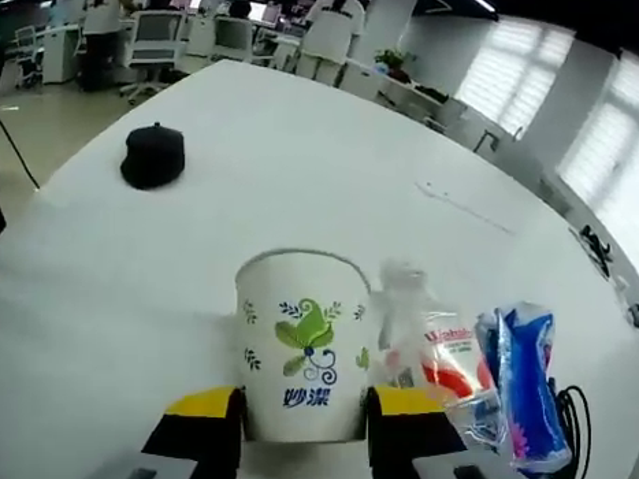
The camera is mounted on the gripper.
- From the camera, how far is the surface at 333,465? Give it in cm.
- 11.8 cm
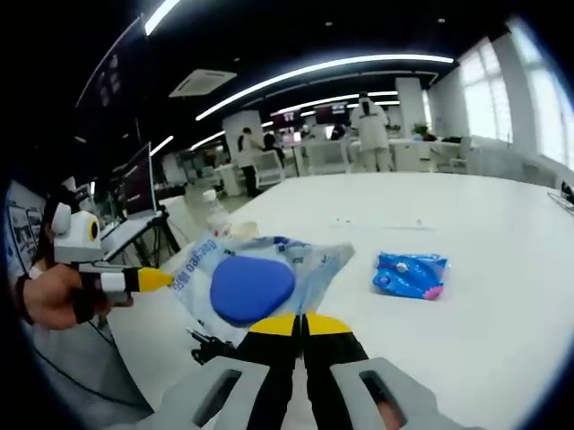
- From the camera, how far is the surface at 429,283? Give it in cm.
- 24.9 cm
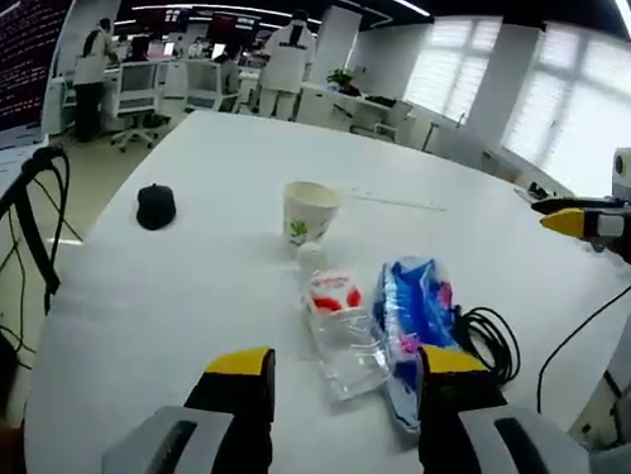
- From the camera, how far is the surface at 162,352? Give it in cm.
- 20.3 cm
